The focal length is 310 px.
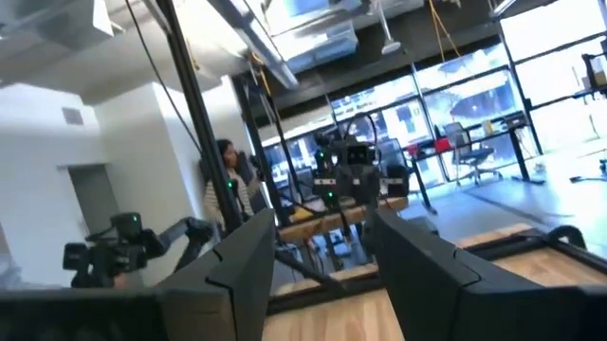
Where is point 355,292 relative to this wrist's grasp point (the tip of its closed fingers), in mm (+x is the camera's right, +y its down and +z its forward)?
(129, 300, 698)

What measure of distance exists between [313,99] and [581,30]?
4198 mm

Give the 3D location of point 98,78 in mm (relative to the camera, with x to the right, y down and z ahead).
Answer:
(-2831, -1283, 4273)

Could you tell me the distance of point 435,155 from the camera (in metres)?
4.959

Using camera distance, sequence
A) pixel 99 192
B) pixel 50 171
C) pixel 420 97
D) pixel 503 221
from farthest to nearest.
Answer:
pixel 420 97 > pixel 99 192 > pixel 50 171 > pixel 503 221

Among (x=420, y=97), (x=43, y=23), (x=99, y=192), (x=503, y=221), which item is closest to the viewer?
(x=43, y=23)

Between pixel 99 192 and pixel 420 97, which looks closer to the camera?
pixel 99 192

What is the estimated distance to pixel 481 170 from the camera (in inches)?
200.43

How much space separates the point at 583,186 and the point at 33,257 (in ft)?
21.080

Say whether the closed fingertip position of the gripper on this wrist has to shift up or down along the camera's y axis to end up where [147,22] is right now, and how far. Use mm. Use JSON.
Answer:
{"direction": "up", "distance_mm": 1733}

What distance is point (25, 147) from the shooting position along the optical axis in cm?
368.9

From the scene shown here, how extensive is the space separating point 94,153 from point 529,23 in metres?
6.935

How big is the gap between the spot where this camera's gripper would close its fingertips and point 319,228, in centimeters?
177.4

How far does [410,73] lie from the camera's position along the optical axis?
5235 millimetres

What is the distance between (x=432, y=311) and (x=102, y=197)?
540.4cm

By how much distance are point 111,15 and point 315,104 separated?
3.282 metres

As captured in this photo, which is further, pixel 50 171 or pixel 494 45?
pixel 494 45

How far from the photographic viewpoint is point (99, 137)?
15.497 feet

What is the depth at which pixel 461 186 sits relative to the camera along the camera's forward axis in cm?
518.4

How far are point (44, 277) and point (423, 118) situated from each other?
18.553 feet

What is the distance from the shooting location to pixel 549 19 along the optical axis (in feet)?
15.426

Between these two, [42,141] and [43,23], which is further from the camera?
[42,141]

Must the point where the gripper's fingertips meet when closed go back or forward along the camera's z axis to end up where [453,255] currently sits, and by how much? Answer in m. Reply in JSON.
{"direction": "back", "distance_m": 0.037}

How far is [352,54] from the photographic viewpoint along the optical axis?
532.8 centimetres

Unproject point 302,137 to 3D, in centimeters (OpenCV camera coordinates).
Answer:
(0.6, -58.4, 559.2)

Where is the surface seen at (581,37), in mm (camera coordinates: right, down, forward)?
(4213, -1999, 4623)

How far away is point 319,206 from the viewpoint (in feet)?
7.495
